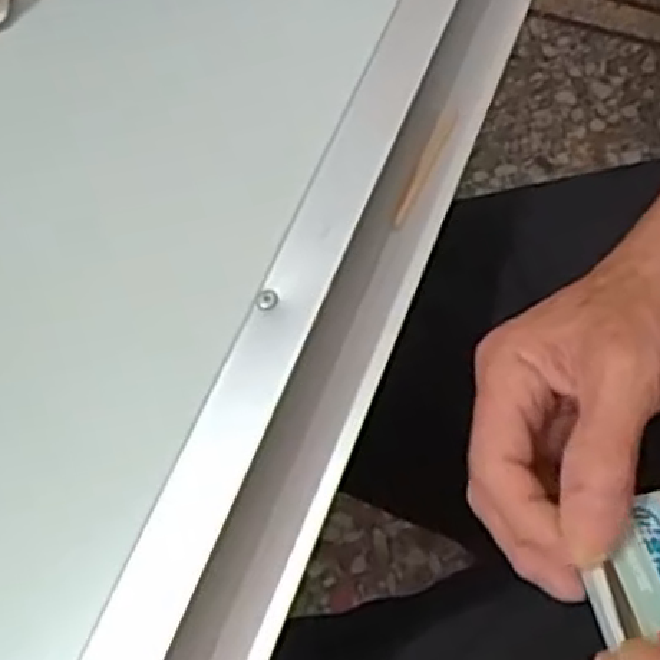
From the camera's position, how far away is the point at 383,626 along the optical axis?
531 mm

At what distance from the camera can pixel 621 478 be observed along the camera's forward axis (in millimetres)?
311

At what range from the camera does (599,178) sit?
50.6cm

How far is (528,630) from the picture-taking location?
437 mm

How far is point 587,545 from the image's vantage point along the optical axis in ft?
1.010

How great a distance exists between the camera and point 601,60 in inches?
47.95

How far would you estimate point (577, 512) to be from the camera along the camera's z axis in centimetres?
31.1

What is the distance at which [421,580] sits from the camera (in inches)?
38.39
